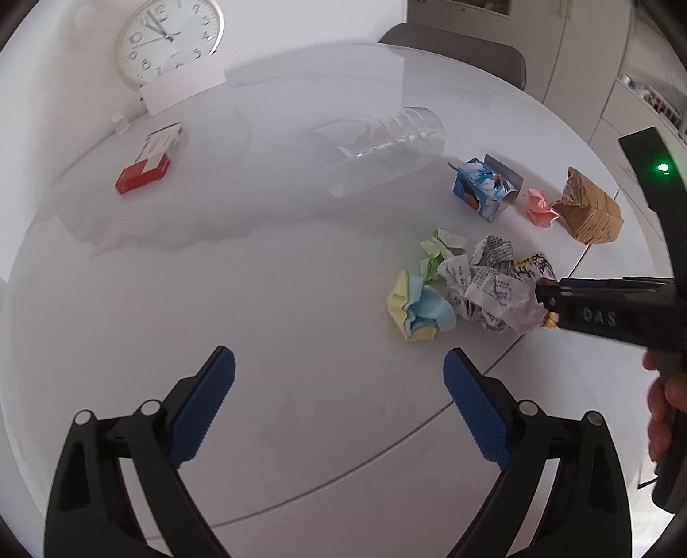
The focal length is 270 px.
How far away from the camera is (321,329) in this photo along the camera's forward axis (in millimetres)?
182

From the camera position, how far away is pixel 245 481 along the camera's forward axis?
0.426 feet

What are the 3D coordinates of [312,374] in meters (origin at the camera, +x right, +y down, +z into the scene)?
(-0.020, 0.061, 0.167)

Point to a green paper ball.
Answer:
[436, 253]

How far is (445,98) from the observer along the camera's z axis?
368 mm

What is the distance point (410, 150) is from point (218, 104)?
1.267ft

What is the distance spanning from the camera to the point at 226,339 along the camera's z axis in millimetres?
178

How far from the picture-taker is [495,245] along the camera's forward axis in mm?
155

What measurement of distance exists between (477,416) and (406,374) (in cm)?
9.0

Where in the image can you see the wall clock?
(171, 36)

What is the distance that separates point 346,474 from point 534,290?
158 millimetres

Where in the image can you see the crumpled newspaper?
[489,289]

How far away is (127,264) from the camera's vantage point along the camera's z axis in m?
0.21

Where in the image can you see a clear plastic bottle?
(383, 134)

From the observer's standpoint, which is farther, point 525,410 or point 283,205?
point 283,205

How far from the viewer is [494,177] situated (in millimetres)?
212

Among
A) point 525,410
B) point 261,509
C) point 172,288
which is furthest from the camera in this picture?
point 172,288

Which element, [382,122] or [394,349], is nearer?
[394,349]

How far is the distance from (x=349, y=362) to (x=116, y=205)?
36.1 cm

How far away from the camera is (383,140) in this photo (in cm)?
20.5

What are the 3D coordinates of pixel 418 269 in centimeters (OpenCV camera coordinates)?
(5.8, -0.7, 20.3)
